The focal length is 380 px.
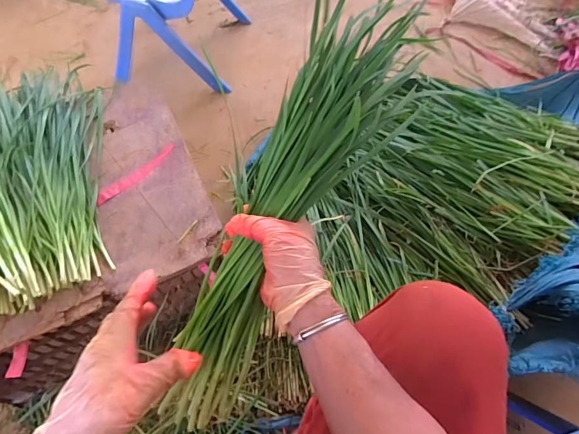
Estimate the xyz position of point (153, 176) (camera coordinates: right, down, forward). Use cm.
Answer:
(-22.2, -6.5, 60.4)

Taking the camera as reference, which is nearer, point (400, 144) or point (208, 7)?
point (400, 144)

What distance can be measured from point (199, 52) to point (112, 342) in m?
1.100

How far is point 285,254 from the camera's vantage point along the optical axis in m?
0.368

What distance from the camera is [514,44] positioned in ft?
4.143

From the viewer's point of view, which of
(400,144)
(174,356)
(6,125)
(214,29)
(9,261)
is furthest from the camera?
(214,29)

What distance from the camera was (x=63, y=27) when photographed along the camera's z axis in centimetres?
121.6

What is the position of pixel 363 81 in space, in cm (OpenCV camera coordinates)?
(8.0, -15.0, 41.9)

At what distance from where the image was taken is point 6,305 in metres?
0.483

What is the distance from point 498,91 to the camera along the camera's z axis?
1081 millimetres

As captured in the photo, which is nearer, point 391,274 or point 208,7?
point 391,274

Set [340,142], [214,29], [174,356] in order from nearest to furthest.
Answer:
[174,356] → [340,142] → [214,29]

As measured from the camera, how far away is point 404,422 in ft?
1.041

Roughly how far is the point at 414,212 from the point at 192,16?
983 millimetres

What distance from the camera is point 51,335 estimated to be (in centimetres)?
56.6

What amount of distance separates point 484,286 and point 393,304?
1.254ft

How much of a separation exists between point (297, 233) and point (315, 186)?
0.053m

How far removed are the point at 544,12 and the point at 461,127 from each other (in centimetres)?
82.7

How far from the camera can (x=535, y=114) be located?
3.139 ft

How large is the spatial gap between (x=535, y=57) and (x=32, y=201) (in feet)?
4.698

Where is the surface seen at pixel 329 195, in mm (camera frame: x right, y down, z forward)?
(86, -48, 839)

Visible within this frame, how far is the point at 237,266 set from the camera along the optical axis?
0.400 metres

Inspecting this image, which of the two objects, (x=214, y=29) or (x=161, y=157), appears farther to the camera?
(x=214, y=29)
